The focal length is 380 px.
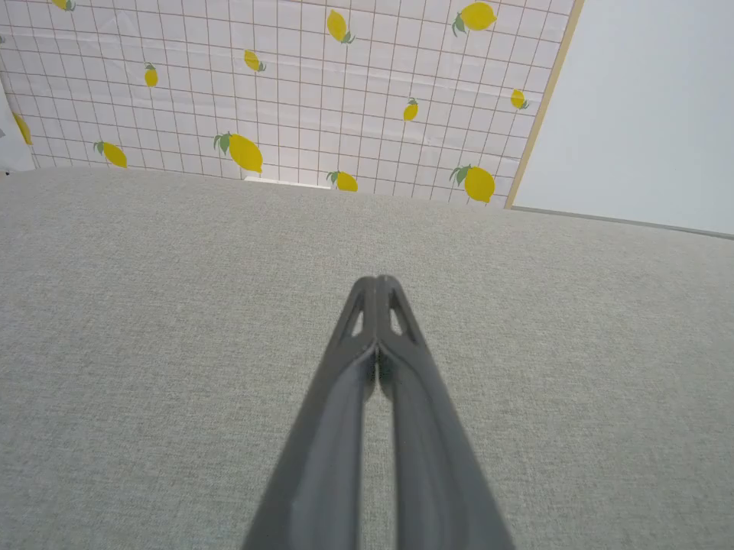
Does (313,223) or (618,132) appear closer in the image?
(313,223)

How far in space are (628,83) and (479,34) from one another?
486 mm

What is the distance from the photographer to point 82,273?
27.8 centimetres

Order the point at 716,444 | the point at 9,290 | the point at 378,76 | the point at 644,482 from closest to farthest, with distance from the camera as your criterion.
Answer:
the point at 644,482
the point at 716,444
the point at 9,290
the point at 378,76

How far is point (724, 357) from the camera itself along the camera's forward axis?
28.0cm

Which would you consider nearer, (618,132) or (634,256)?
(634,256)

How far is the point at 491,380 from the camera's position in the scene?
239 millimetres

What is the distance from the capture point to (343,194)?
0.44 metres

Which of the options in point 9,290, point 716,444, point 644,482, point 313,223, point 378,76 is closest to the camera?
point 644,482

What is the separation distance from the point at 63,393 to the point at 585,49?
1.19m

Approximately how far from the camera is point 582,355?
0.26m

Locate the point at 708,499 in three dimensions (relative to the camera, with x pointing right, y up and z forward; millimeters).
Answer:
(182, -120, 196)

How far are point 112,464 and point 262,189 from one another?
0.32 meters

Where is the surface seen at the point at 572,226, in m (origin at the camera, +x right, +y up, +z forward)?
(0.241, 0.057, 0.440)

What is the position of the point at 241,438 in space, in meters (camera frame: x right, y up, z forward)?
(-0.064, -0.084, 0.192)

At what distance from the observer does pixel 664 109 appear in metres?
0.99

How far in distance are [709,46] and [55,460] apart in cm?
140.6

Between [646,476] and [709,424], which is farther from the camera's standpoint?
[709,424]

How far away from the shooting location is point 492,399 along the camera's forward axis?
22.8cm

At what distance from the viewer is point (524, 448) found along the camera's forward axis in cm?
20.7

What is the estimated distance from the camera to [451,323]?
27.4cm

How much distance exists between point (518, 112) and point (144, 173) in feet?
2.58

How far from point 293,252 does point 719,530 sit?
0.32 m
